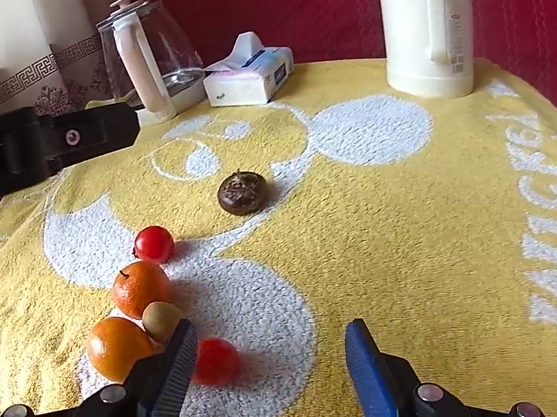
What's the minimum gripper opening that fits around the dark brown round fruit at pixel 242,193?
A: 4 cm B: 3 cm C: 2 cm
A
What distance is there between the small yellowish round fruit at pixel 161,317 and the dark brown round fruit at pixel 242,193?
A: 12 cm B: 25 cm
A
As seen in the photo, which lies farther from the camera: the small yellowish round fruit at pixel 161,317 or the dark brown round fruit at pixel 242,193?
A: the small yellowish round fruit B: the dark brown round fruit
B
